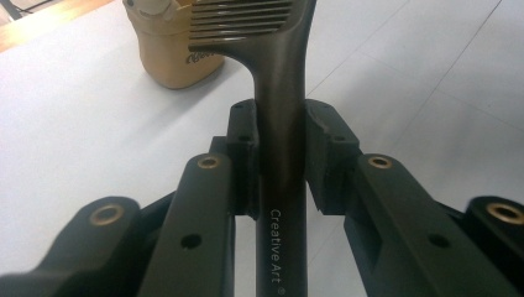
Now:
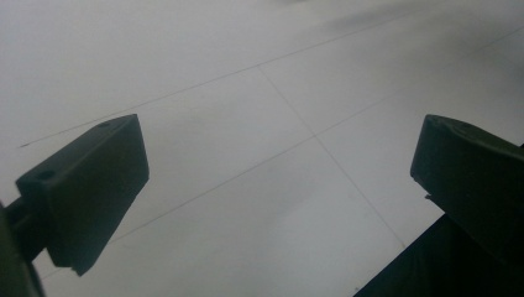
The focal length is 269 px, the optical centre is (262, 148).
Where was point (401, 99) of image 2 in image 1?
[341, 239]
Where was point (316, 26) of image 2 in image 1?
[208, 150]
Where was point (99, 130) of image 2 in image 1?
on the gripper
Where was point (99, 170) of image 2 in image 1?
on the gripper
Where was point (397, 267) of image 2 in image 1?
out of view
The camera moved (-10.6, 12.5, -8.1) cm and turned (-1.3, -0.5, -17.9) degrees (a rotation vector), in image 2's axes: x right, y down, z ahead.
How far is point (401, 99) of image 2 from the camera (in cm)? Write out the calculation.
Match in image 1: (341, 239)
Lens distortion: small
Corrected for the turn = (341, 239) rotated by (1.3, 0.5, 17.9) degrees = (312, 253)
Disparity in y = 253 - 99 = 154 px
Pixels from centre = 253 - 148 = 105 px
Depth = (focal length × move down - pixels from centre × move ahead) / disparity = (269 × 12.5 - 105 × (-8.1)) / 154 = (3362.5 - (-850.5)) / 154 = 4213 / 154 = 27.4 cm
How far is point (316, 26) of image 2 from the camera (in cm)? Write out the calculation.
Match in image 1: (208, 150)
Lens distortion: small
Corrected for the turn = (208, 150) rotated by (1.3, 0.5, 17.9) degrees = (213, 128)
Disparity in x = 213 - 316 = -103 px
Pixels from centre = 213 - 262 = -49 px
Depth = (focal length × move right - pixels from centre × move ahead) / disparity = (269 × (-10.6) - (-49) × (-8.1)) / (-103) = (-2851.4 - 396.9) / (-103) = -3248.3 / (-103) = 31.5 cm
